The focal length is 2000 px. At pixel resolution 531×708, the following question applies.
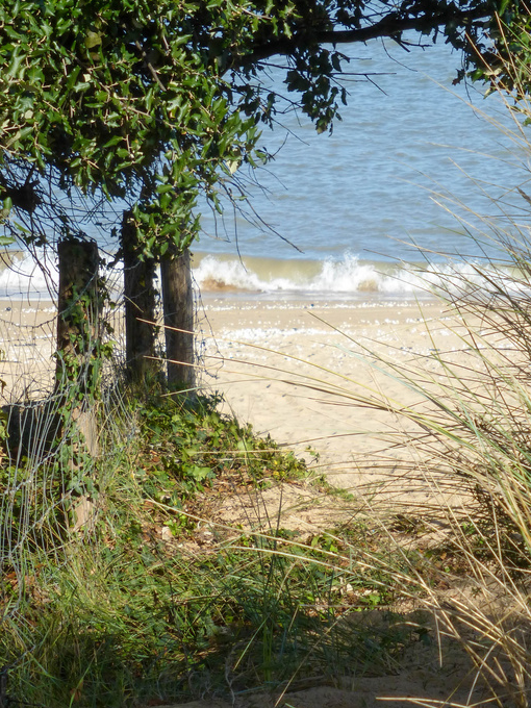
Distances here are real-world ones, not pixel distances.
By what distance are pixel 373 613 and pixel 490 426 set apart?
3742 mm

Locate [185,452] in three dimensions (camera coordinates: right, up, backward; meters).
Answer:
(-0.48, -0.60, -12.22)

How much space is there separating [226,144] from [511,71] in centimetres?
155

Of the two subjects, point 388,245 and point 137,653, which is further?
point 388,245

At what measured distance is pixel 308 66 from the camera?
11250mm

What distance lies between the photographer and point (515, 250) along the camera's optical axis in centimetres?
617

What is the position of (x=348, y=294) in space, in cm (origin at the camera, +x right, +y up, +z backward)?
(129, 93, -3120)

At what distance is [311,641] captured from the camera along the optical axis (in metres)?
8.34

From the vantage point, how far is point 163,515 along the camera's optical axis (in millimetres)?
11535

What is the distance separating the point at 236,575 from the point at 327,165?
3628cm

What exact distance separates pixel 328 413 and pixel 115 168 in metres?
10.5

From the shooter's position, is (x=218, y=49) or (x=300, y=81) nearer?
(x=218, y=49)

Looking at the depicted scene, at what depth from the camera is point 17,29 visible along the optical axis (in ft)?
24.5

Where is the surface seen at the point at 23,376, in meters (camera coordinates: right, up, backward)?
(-1.35, -0.12, -11.26)

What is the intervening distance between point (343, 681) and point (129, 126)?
2402 millimetres

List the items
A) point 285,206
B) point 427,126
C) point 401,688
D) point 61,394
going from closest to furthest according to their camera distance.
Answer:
1. point 401,688
2. point 61,394
3. point 285,206
4. point 427,126

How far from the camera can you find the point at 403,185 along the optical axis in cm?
4002

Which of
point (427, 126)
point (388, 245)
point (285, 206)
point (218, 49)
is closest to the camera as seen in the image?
point (218, 49)

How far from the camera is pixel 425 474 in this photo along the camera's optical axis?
5.21 metres

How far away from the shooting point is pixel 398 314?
2687 cm

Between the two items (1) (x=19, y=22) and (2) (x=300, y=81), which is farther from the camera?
(2) (x=300, y=81)

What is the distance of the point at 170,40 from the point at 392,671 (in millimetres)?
2712

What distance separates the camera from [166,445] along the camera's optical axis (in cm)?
1284
